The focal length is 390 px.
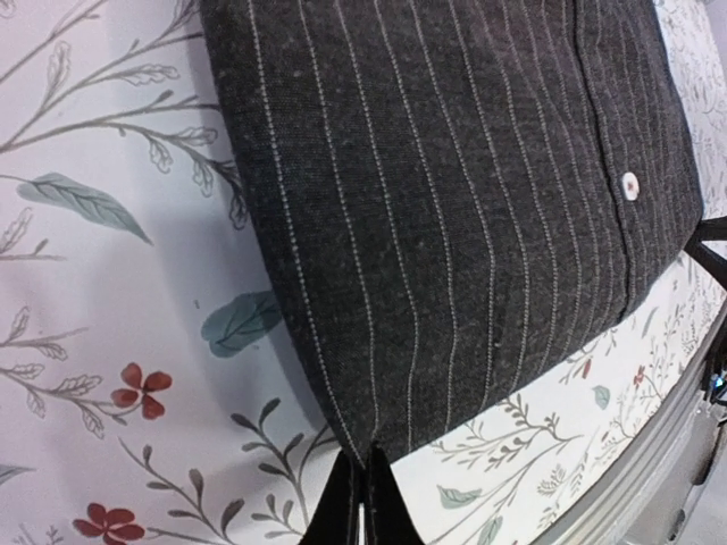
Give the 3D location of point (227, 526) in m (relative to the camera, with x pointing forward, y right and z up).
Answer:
(0.092, -0.039, -0.076)

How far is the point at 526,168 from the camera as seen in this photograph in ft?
0.37

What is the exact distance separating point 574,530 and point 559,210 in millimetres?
230

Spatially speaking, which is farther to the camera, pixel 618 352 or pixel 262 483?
pixel 618 352

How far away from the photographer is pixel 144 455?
0.264ft

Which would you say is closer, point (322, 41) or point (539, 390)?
point (322, 41)

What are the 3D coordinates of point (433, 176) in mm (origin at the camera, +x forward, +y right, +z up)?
(99, 19, 24)

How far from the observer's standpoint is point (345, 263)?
9.2cm

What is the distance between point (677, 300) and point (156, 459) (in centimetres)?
33.6

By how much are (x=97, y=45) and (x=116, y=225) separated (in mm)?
45

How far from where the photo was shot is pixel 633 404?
8.12 inches

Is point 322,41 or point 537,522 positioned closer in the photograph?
point 322,41

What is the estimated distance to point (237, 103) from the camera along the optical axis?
0.263 ft

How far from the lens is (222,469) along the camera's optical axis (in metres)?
0.09

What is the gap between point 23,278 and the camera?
6.5 centimetres

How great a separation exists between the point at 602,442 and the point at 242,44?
26.3 cm

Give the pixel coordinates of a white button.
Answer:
(631, 185)

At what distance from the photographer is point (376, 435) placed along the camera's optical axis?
99 mm
